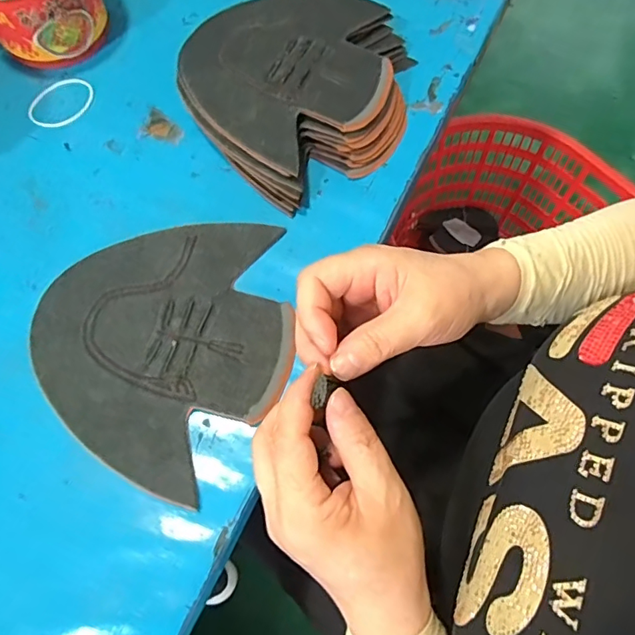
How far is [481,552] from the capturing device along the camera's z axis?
23.8 cm

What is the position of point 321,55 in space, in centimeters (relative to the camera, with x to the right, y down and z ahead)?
(0.4, -22.1, 41.8)

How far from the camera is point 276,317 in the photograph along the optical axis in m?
0.361

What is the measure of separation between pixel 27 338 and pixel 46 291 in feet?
0.120

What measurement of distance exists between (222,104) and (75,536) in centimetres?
32.3

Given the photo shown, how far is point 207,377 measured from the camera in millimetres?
343

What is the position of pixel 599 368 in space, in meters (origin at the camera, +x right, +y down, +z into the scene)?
(0.132, 0.024, 0.229)

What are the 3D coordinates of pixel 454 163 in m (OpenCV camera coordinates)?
(0.320, -0.360, 1.148)

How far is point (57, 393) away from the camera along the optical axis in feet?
1.123

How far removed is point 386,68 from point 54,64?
0.998 ft

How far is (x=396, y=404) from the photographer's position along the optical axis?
48.9 centimetres

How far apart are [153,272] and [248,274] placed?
70 mm

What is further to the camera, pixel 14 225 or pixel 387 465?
pixel 14 225

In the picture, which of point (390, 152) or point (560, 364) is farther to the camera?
point (390, 152)

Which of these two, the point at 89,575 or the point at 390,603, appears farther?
the point at 89,575

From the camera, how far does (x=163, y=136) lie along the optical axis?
434mm

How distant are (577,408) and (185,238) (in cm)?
28.7

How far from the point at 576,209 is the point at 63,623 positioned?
3.935 ft

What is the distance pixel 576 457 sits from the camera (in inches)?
8.63

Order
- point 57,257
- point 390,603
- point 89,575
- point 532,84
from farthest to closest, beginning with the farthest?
point 532,84, point 57,257, point 89,575, point 390,603

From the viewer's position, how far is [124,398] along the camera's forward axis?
1.115ft

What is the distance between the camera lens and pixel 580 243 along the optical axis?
1.032 ft

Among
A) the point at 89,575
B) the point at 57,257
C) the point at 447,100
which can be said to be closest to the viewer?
the point at 89,575
